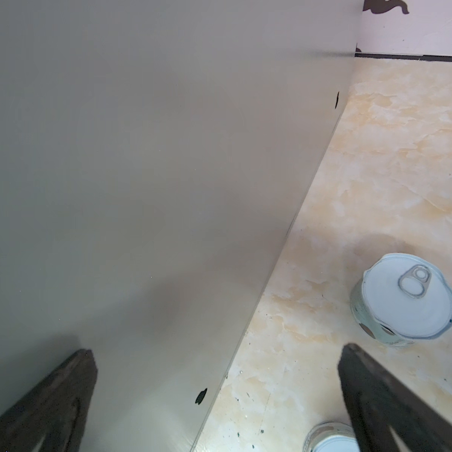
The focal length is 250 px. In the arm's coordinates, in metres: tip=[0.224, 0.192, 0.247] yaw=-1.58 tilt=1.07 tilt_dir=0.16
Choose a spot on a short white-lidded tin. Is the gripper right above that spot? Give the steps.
Short white-lidded tin: at (403, 300)
Where the gripper would land: (273, 379)
Error right in the image: about 0.132 m
Error up in the image: about 0.055 m
Image right, in the arm's axes = (cos(yaw), sin(yaw)) = (cos(-1.58), sin(-1.58)) = (-0.009, -1.000)
Image up, in the arm's axes = (-sin(yaw), cos(yaw)) = (1.000, -0.009)
Move = error right * image right + error up * image up = 0.132 * (-0.009, -1.000) + 0.055 * (1.000, -0.009) = (0.054, -0.132) m
Target = tip + move = (0.224, 0.192) + (0.054, -0.132) = (0.278, 0.060) m
Distance to move = sqrt(0.054^2 + (-0.132)^2) = 0.143 m
Lined up (within 0.02 m)? 0.143 >= 0.02, so no
